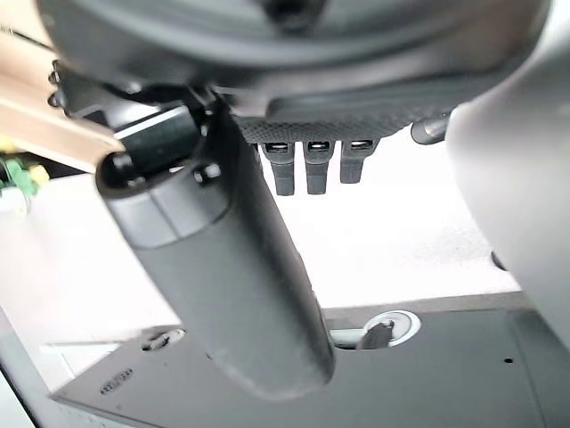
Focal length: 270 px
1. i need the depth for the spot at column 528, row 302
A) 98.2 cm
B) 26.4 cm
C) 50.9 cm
C) 50.9 cm
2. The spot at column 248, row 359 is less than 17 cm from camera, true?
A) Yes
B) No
A) Yes
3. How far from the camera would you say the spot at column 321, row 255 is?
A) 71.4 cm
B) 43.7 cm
A) 71.4 cm
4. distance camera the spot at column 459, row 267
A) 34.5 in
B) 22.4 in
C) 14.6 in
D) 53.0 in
B) 22.4 in
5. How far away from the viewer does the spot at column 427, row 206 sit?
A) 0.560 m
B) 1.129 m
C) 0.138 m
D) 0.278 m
A) 0.560 m
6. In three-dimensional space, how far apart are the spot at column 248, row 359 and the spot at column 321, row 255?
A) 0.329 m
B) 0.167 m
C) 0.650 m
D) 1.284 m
C) 0.650 m
